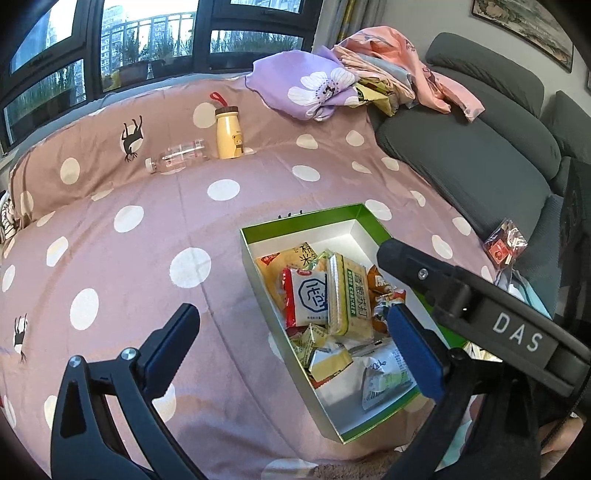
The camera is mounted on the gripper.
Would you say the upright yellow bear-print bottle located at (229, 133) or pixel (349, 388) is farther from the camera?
upright yellow bear-print bottle located at (229, 133)
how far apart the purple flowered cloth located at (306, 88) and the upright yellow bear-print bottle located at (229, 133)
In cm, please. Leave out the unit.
24.4
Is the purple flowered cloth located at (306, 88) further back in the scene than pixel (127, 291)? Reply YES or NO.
YES
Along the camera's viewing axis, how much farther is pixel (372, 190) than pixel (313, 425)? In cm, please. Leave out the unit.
35.0
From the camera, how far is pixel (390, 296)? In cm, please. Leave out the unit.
26.2
